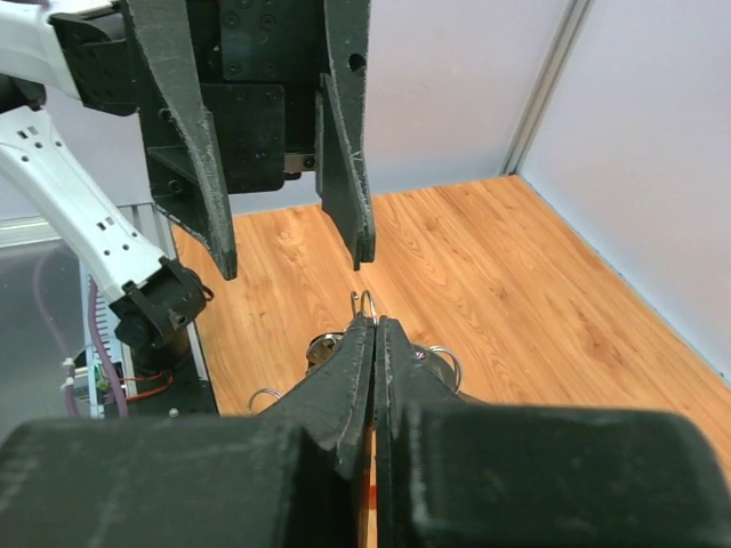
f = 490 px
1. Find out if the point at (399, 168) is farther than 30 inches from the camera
Yes.
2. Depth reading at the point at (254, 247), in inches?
30.7 inches.
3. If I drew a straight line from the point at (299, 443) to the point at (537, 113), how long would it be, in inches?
42.1 inches.
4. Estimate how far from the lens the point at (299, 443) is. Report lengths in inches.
1.5 inches.
